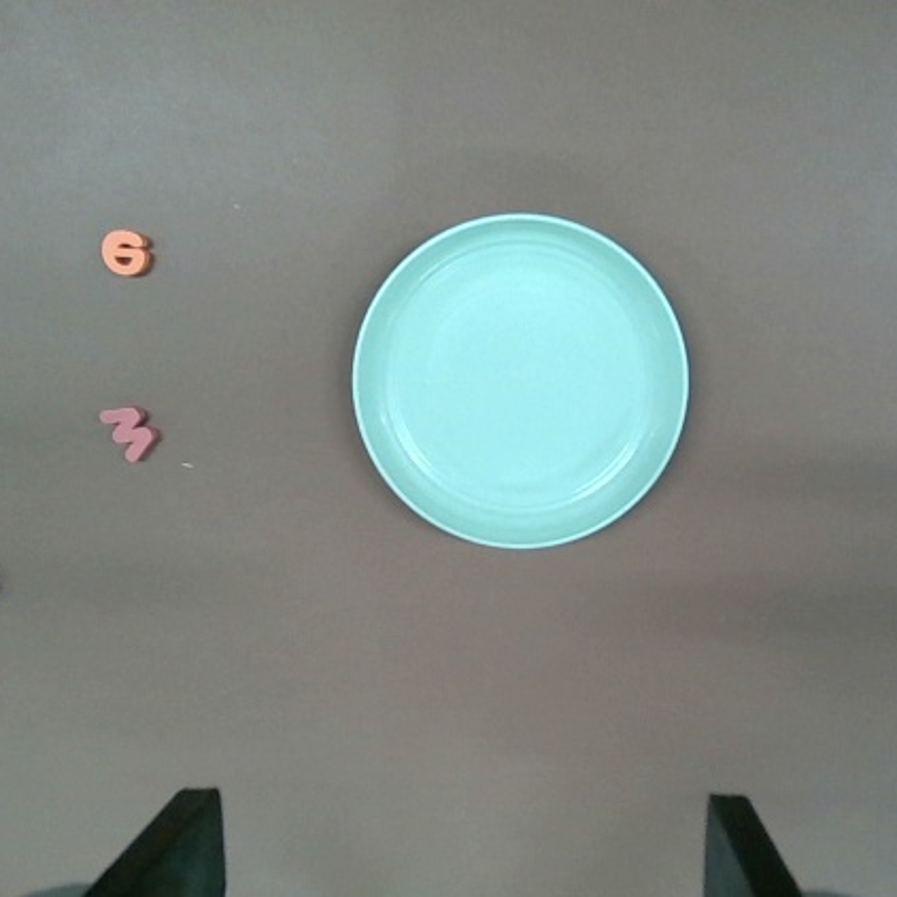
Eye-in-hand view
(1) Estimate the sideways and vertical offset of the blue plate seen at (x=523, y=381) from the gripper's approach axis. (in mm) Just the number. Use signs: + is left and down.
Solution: -13, -100
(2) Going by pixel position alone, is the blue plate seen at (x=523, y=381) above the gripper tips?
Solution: yes
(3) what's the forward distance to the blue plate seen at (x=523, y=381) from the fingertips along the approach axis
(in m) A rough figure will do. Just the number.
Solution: 0.36
